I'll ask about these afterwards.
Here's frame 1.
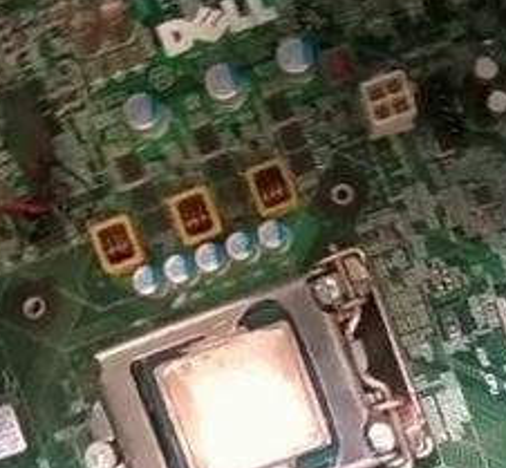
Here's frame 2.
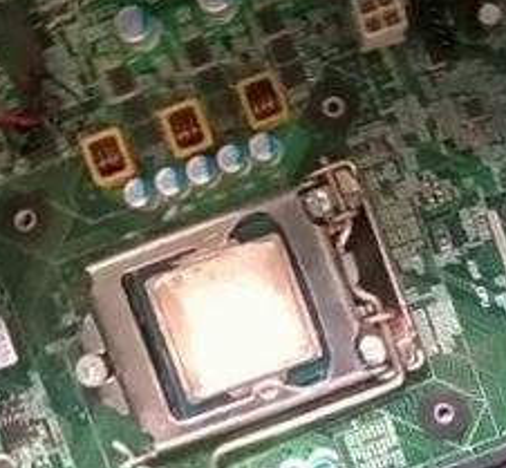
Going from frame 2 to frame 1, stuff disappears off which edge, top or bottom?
Bottom
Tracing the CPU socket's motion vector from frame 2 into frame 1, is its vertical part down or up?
Down
